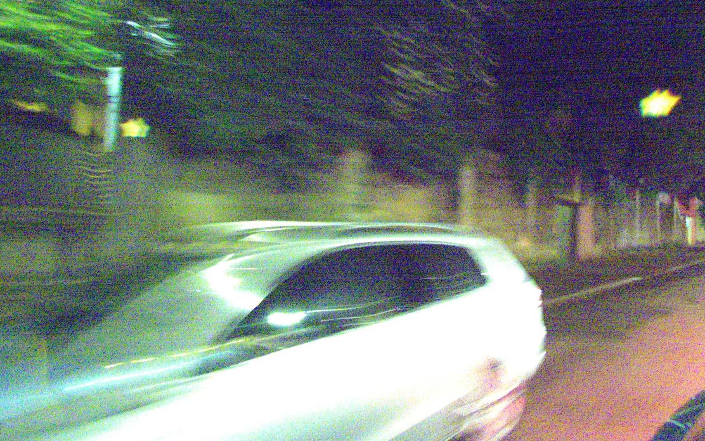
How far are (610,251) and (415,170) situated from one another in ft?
40.4

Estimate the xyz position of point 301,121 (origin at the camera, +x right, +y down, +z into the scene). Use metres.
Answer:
(-0.77, -1.45, 6.21)

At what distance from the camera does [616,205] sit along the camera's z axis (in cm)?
1681

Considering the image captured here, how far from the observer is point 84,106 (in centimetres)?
445

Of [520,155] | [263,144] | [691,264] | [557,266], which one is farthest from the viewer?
[691,264]

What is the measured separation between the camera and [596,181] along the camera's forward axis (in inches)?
808

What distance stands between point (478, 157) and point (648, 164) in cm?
1288

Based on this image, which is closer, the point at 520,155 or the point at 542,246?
the point at 520,155

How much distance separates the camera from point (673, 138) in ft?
51.9

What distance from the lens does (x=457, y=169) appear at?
9.25 m

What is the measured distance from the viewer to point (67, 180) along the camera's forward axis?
7600 millimetres

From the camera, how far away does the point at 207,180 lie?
5.77 meters

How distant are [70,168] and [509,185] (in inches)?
402

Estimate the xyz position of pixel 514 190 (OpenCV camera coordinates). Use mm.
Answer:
(4443, -799, 11252)

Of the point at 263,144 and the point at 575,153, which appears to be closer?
the point at 263,144

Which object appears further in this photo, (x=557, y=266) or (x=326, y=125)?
(x=557, y=266)

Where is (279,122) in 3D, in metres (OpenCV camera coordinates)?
(-1.06, -1.36, 5.88)

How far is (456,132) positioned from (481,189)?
2.39 meters

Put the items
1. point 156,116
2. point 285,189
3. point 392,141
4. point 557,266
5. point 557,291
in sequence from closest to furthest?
point 156,116 → point 285,189 → point 392,141 → point 557,291 → point 557,266

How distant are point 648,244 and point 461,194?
15.4 metres

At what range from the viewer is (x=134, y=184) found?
16.9 ft

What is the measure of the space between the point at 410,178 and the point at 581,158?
35.8ft

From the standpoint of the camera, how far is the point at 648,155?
18.7 m
